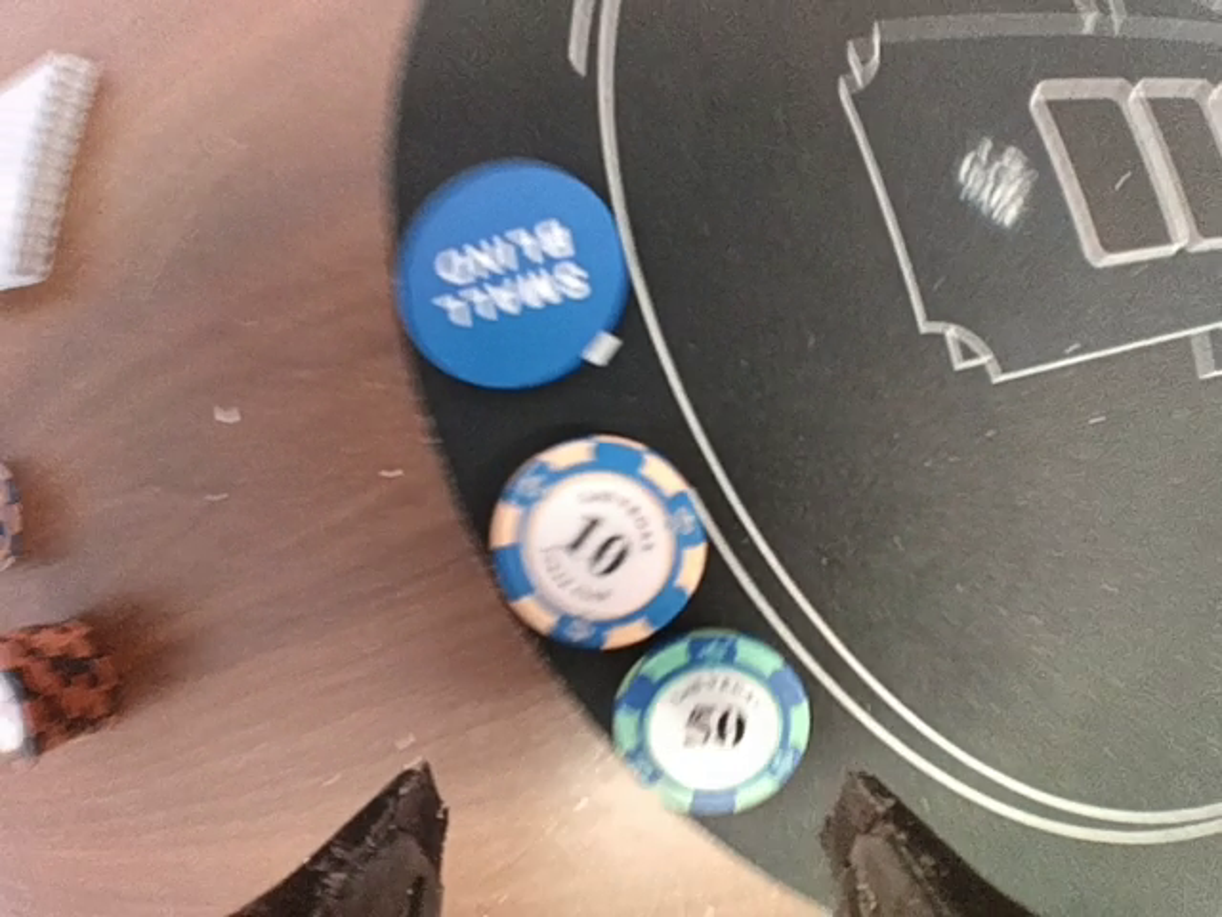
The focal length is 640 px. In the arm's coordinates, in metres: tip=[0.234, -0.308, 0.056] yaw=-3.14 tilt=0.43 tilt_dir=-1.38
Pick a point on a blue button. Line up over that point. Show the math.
Blue button: at (510, 258)
Spot straight below the gripper: (648, 734)
Offset right in the picture ≈ -0.030 m
Offset up in the picture ≈ 0.098 m
Picture right, in the arm's axes = (cos(yaw), sin(yaw)) = (cos(-3.14), sin(-3.14)) = (-1.000, -0.002)
Picture up, in the arm's axes = (-sin(yaw), cos(yaw)) = (0.002, -1.000)
Move = offset right × picture right + offset up × picture up = -0.030 × (-1.000, -0.002) + 0.098 × (0.002, -1.000) = (0.030, -0.098) m
Goal = tip + move = (0.234, -0.308) + (0.030, -0.098) = (0.264, -0.406) m
Distance to move = √(0.030² + (-0.098)²) = 0.102 m
Already lined up (within 0.02 m)? 0.102 ≥ 0.02, so no
